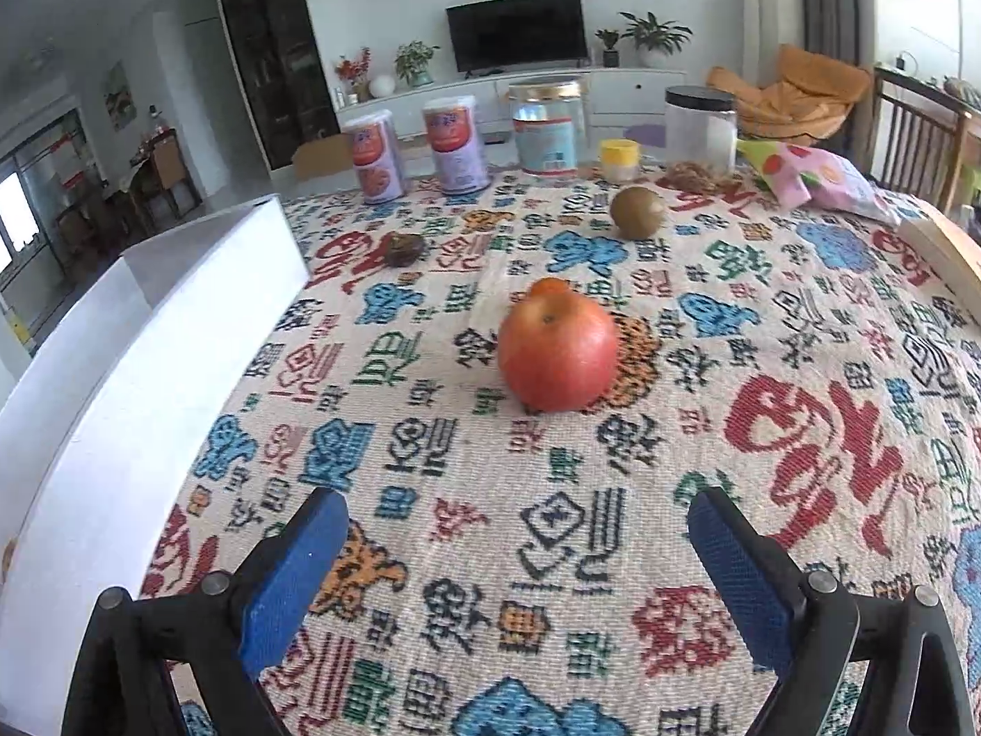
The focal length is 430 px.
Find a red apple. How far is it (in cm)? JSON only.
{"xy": [555, 353], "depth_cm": 20.9}
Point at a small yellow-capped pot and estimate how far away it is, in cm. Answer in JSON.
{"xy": [619, 160], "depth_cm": 44.1}
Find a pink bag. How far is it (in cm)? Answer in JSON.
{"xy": [815, 173], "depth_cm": 35.7}
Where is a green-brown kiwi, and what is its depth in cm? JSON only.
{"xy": [637, 211], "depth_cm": 33.9}
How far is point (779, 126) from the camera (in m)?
1.330
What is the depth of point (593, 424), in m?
0.235
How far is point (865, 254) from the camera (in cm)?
31.6
